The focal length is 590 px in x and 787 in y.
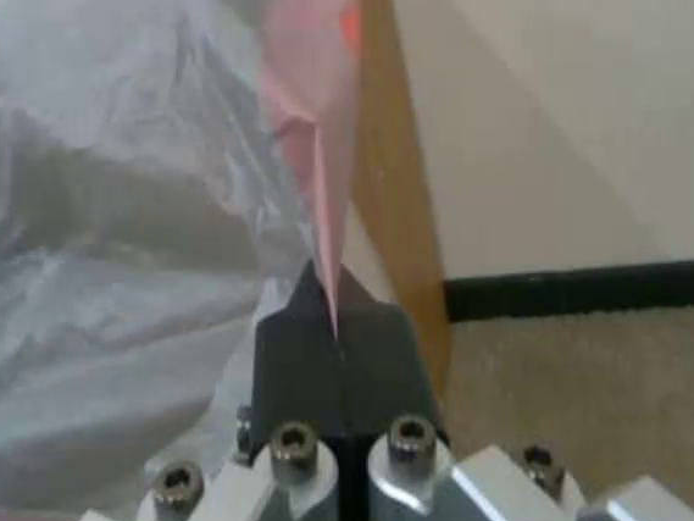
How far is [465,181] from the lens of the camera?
78.7cm

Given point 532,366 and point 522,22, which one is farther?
point 532,366

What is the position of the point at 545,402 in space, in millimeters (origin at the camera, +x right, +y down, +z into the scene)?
(239, 129, 756)

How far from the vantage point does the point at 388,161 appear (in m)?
0.64

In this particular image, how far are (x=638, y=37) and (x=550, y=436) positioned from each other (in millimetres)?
346

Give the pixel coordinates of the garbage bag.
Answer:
[60,209]

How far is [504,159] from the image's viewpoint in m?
0.76

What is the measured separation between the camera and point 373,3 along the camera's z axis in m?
0.63

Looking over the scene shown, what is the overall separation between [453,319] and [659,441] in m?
0.29

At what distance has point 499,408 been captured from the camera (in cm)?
76.8

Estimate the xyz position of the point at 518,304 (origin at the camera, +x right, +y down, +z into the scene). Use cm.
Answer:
(23.4, 4.5, 85.2)

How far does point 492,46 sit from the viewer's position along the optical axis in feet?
2.30

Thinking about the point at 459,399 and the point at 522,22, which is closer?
the point at 522,22

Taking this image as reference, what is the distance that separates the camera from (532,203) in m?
0.78

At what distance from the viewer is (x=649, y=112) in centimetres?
69.8

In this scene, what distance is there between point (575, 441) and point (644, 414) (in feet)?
0.26
